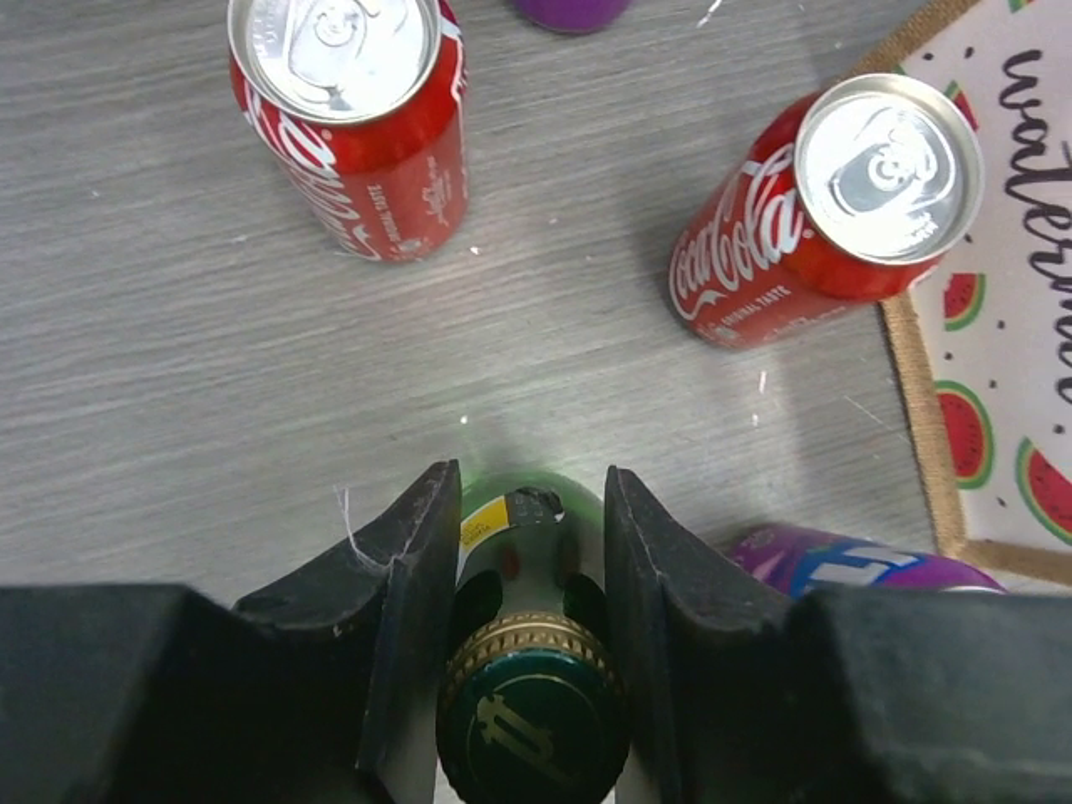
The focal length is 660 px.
Question: i wonder if the can at pixel (x=858, y=188) is wider than 10 centimeters
Write 1 for yes and 0 for no.
Answer: 0

Question: What is the true length of the can at pixel (x=858, y=188), not its size in pixels?
Answer: roughly 11.6 centimeters

Question: Estimate, in the real 3D scene, the distance from the green bottle at pixel (x=530, y=727) to the can at pixel (x=858, y=188).
Answer: roughly 16.0 centimeters

